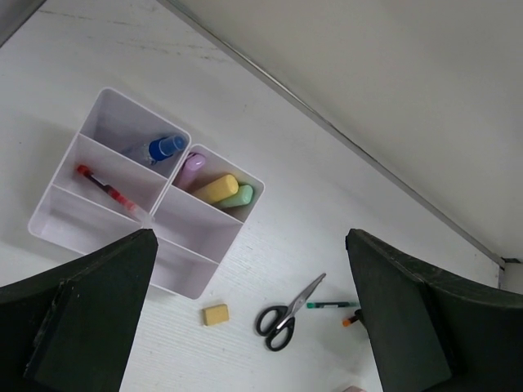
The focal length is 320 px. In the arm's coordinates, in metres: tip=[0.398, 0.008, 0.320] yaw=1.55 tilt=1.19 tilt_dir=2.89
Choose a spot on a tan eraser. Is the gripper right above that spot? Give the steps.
Tan eraser: at (216, 314)
Spot straight below the gripper: (139, 263)
Error right in the picture ≈ 0.103 m
Error up in the picture ≈ -0.066 m
Picture right, in the arm's axes = (cos(yaw), sin(yaw)) = (cos(1.55), sin(1.55)) = (0.021, 1.000)
Picture up, in the arm's axes = (-sin(yaw), cos(yaw)) = (-1.000, 0.021)
Move = error right * picture right + error up * picture up = 0.103 * (0.021, 1.000) + (-0.066) * (-1.000, 0.021) = (0.068, 0.102) m
Goal = tip + move = (0.398, 0.008) + (0.068, 0.102) = (0.466, 0.110) m
Length of the move = sqrt(0.068^2 + 0.102^2) = 0.123 m
Lined up (within 0.02 m)? 0.123 >= 0.02, so no
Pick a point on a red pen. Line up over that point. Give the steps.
Red pen: at (105, 188)
Spot straight below the gripper: (139, 263)
Error right in the picture ≈ -0.054 m
Error up in the picture ≈ 0.080 m
Picture right, in the arm's axes = (cos(yaw), sin(yaw)) = (cos(1.55), sin(1.55)) = (0.021, 1.000)
Picture up, in the arm's axes = (-sin(yaw), cos(yaw)) = (-1.000, 0.021)
Move = error right * picture right + error up * picture up = -0.054 * (0.021, 1.000) + 0.080 * (-1.000, 0.021) = (-0.081, -0.052) m
Goal = tip + move = (0.398, 0.008) + (-0.081, -0.052) = (0.317, -0.044) m
Length of the move = sqrt((-0.081)^2 + (-0.052)^2) = 0.096 m
Lined up before moving (within 0.02 m)? 0.096 >= 0.02, so no
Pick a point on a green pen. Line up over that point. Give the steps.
Green pen: at (331, 305)
Spot straight below the gripper: (139, 263)
Error right in the picture ≈ 0.312 m
Error up in the picture ≈ -0.062 m
Picture right, in the arm's axes = (cos(yaw), sin(yaw)) = (cos(1.55), sin(1.55)) = (0.021, 1.000)
Picture up, in the arm's axes = (-sin(yaw), cos(yaw)) = (-1.000, 0.021)
Move = error right * picture right + error up * picture up = 0.312 * (0.021, 1.000) + (-0.062) * (-1.000, 0.021) = (0.069, 0.311) m
Goal = tip + move = (0.398, 0.008) + (0.069, 0.311) = (0.467, 0.319) m
Length of the move = sqrt(0.069^2 + 0.311^2) = 0.319 m
Lined up before moving (within 0.02 m)? 0.319 >= 0.02, so no
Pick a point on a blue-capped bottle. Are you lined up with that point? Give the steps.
Blue-capped bottle: at (160, 149)
Spot straight below the gripper: (139, 263)
Error right in the picture ≈ -0.007 m, after correcting for the viewing angle (in raw pixels, the point is right of the landing spot)
Error up in the picture ≈ 0.116 m
Picture right, in the arm's axes = (cos(yaw), sin(yaw)) = (cos(1.55), sin(1.55)) = (0.021, 1.000)
Picture up, in the arm's axes = (-sin(yaw), cos(yaw)) = (-1.000, 0.021)
Move = error right * picture right + error up * picture up = -0.007 * (0.021, 1.000) + 0.116 * (-1.000, 0.021) = (-0.116, -0.005) m
Goal = tip + move = (0.398, 0.008) + (-0.116, -0.005) = (0.282, 0.003) m
Length of the move = sqrt((-0.116)^2 + (-0.005)^2) = 0.116 m
Lined up (within 0.02 m)? 0.116 >= 0.02, so no
